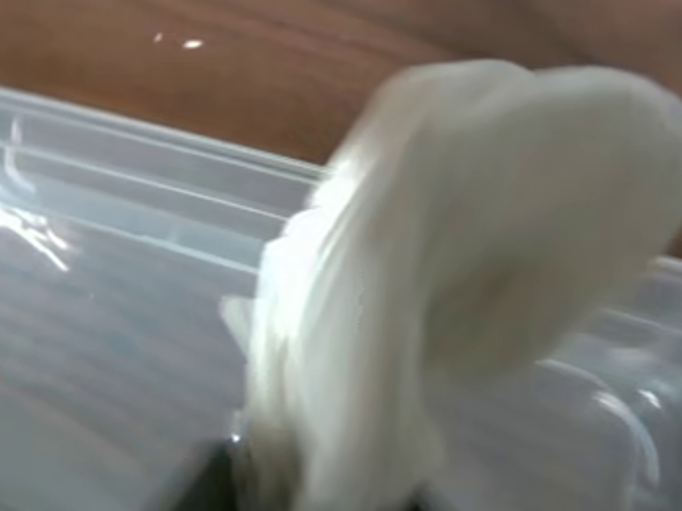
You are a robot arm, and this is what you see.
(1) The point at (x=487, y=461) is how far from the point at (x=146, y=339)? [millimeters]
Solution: 137 mm.
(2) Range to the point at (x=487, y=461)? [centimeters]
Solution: 22.9 cm.
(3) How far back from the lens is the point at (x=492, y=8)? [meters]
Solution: 0.290 m.
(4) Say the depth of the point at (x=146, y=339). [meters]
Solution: 0.251 m.
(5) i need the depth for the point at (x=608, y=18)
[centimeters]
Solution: 28.5 cm.
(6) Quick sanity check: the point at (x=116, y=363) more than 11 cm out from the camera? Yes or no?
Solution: Yes.
